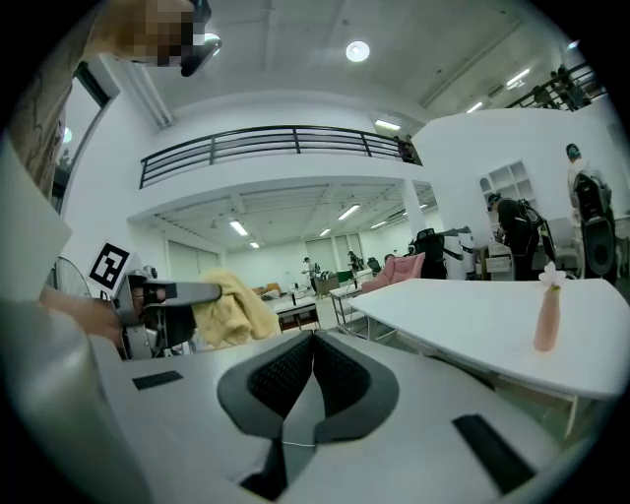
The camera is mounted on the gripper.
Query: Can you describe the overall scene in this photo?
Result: This is a fisheye view of a large, white-walled indoor workspace with an upper level behind a dark railing. A black gripper is in the foreground above a pale surface, with tables and equipment further back. A few people are visible on the right side of the room.
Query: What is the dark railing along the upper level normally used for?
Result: It keeps people from falling off the edge of the upper level.
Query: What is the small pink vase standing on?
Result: The white table on the right.
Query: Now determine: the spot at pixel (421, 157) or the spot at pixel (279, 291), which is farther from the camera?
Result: spot at pixel (279, 291)
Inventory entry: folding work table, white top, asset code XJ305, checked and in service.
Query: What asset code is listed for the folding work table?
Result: The asset code listed for the folding work table is XJ305.
